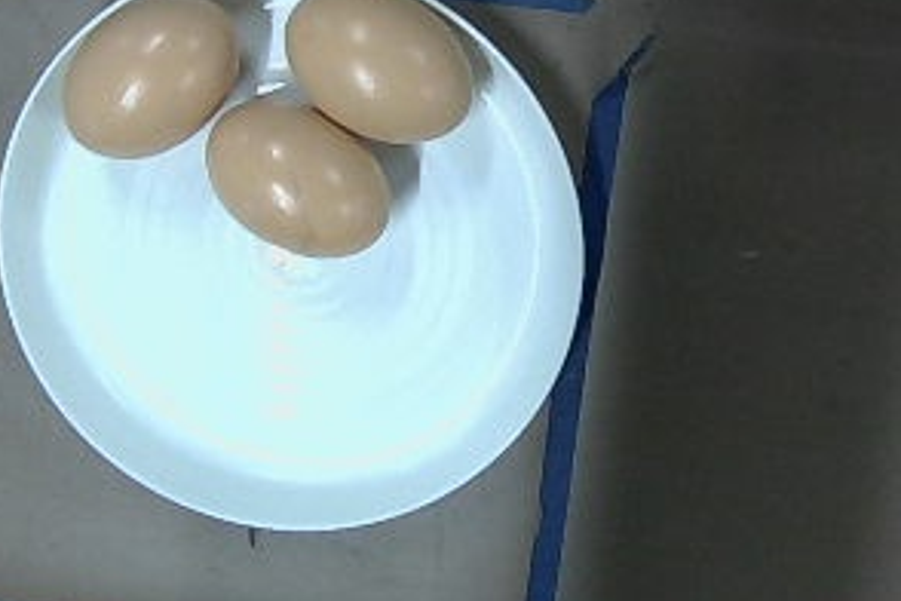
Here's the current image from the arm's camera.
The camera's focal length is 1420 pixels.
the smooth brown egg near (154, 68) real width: 5 centimetres
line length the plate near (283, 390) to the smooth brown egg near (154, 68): 12 centimetres
